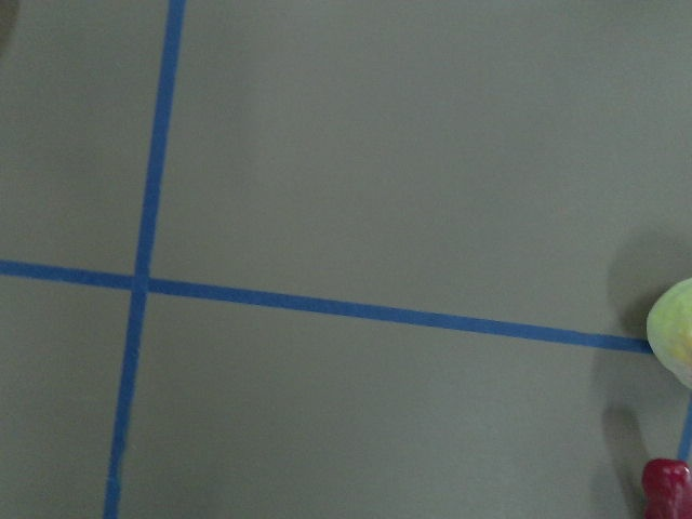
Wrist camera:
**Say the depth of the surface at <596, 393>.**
I'd say 33.6 cm.

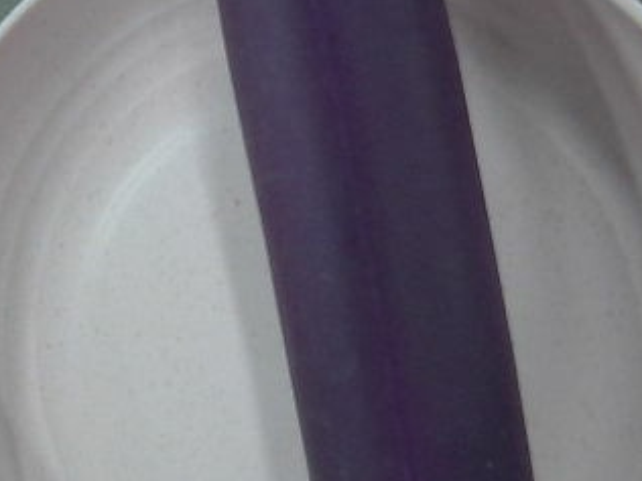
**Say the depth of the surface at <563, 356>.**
I'd say 20.1 cm.

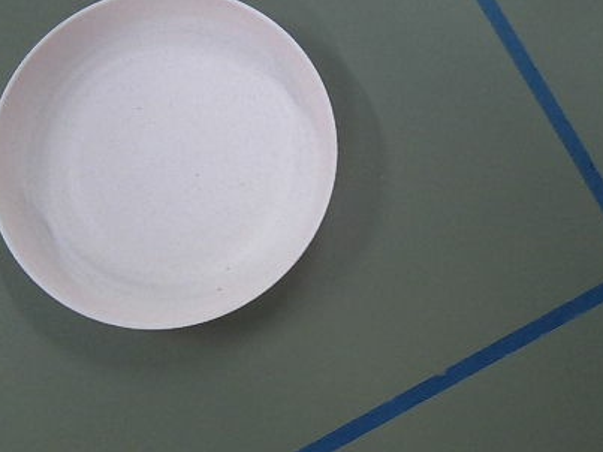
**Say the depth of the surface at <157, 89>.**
I'd say 43.5 cm.

